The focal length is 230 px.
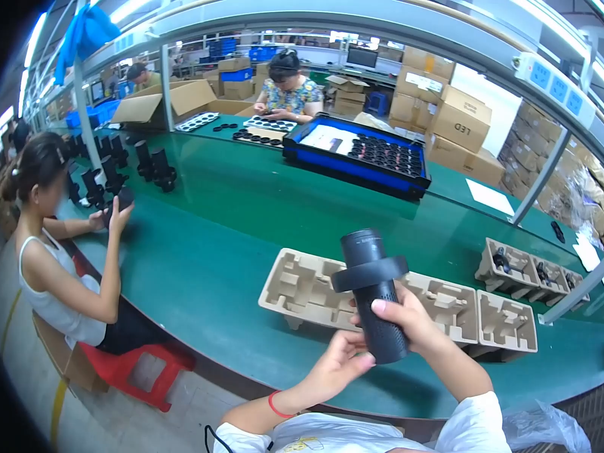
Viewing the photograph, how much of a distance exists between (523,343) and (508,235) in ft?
3.290

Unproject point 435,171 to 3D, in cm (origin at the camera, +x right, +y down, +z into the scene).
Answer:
(69.7, -29.1, 105.5)

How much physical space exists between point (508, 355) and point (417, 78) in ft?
5.804

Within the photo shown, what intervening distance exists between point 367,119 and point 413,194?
3.388 ft

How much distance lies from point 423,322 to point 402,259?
0.283 ft

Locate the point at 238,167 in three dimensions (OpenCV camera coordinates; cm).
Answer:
(-25.8, -23.1, 88.8)

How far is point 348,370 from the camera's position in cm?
24.4

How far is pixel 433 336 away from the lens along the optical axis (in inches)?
9.40

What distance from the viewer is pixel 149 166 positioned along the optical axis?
760 mm

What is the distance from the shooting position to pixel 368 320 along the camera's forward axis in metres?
0.260

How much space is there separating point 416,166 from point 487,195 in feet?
1.435

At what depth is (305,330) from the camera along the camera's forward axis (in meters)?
0.467

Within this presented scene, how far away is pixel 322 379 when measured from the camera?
0.249 metres

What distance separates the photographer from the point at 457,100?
1.057m

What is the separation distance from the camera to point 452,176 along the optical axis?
1.022 metres

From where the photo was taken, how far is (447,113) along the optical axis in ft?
3.662

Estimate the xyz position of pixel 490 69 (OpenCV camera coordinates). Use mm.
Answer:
(584, -519, 429)
